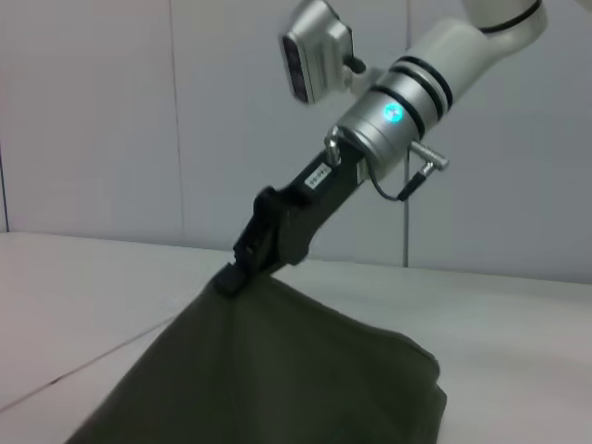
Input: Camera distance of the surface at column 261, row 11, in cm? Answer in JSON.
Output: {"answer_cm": 90}
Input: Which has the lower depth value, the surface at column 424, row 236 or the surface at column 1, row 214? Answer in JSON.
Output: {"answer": "surface at column 424, row 236"}
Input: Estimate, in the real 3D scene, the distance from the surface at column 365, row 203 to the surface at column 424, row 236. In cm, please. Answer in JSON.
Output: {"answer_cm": 9}
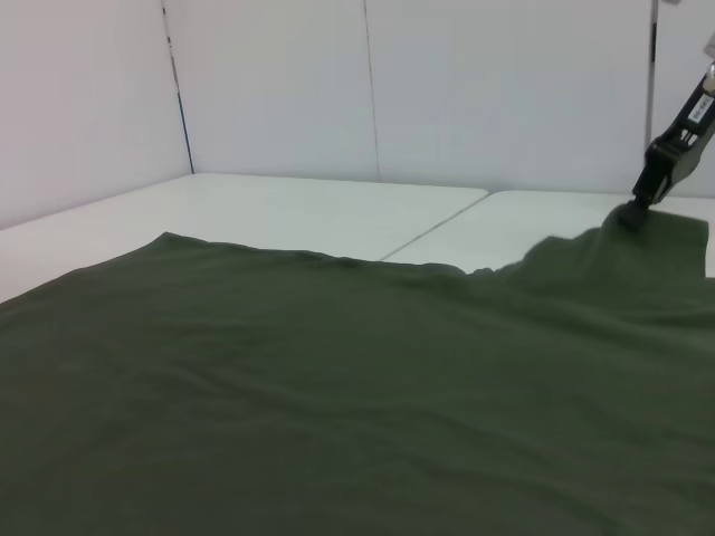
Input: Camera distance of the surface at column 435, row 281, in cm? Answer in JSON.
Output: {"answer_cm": 59}
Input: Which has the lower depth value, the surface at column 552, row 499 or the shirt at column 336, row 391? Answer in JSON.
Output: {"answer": "surface at column 552, row 499"}
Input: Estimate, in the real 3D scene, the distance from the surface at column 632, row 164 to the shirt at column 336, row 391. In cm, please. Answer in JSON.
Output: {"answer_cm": 56}
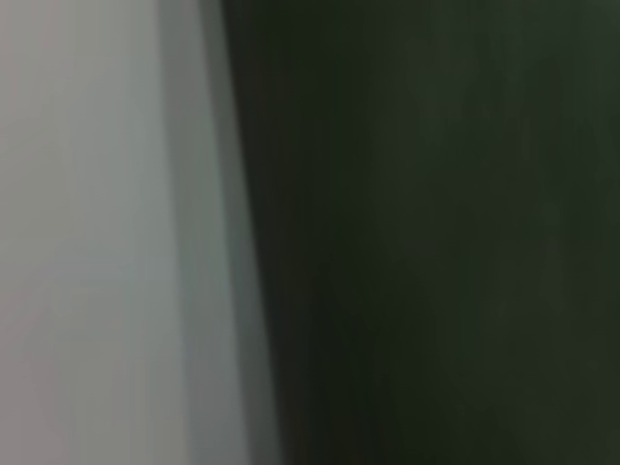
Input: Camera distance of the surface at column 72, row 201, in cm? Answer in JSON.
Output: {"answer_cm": 16}
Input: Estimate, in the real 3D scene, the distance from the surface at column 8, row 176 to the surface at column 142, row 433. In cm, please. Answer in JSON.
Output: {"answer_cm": 4}
